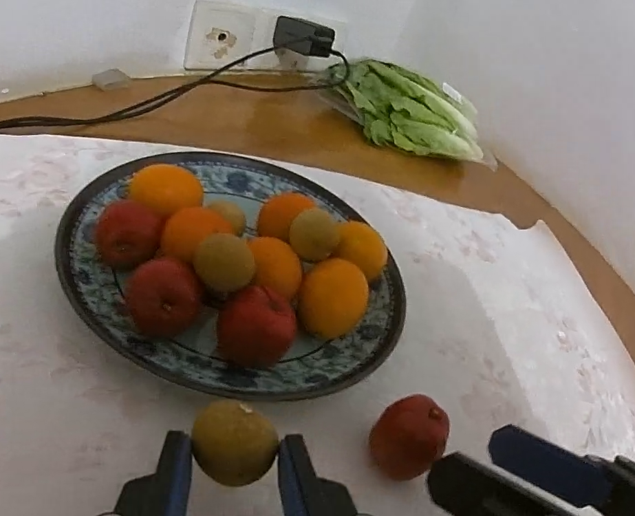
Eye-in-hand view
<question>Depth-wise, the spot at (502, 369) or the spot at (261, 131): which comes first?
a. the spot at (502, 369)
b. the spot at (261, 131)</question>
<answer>a</answer>
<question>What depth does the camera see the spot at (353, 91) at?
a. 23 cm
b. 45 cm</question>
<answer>b</answer>
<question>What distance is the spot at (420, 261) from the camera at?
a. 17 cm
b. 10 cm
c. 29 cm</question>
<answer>c</answer>
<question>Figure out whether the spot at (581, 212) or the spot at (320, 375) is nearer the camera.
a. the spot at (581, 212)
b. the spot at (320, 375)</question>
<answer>b</answer>
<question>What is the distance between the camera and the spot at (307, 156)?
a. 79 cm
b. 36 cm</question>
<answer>b</answer>
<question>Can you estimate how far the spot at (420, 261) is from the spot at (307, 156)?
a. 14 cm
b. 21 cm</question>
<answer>a</answer>
